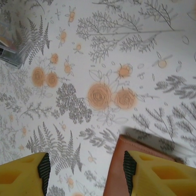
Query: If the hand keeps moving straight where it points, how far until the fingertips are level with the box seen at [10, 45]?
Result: Approximately 9.6 inches.
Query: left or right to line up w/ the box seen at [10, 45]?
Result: Looks like left.
